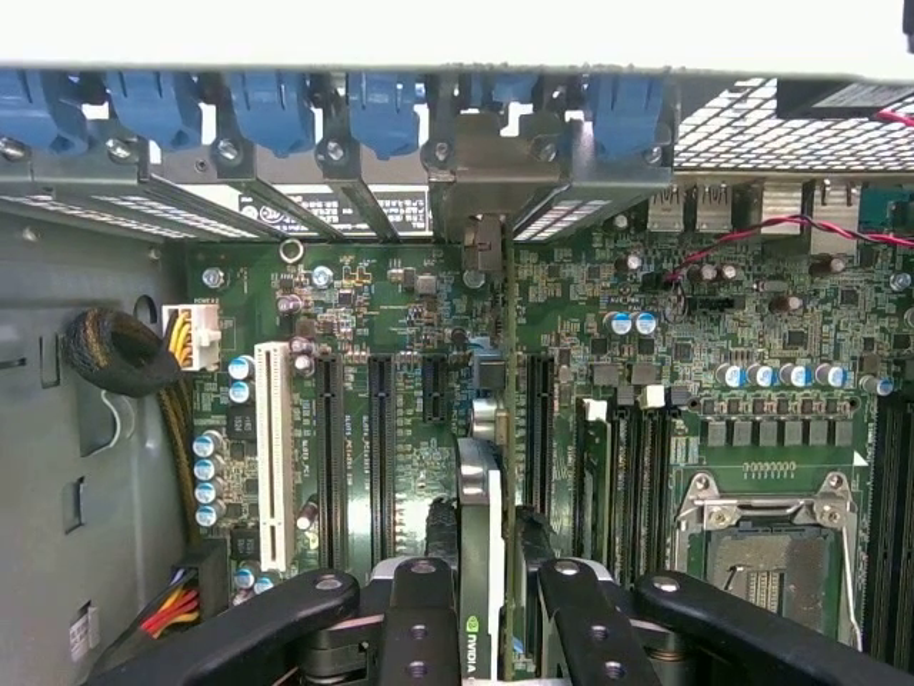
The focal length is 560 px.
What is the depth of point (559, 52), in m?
0.068
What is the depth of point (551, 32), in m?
0.067
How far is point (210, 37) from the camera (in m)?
0.067
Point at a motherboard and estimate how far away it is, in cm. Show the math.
Location: (680, 422)
Endpoints: (194, 381), (879, 430)
Size in pixels = sqrt((879 - 194)**2 + (430 - 381)**2) = 687 px
True size ~ 27.6 cm
Depth = focal length * true size / size in pixels = 560 * 27.6 / 687 = 22.5 cm
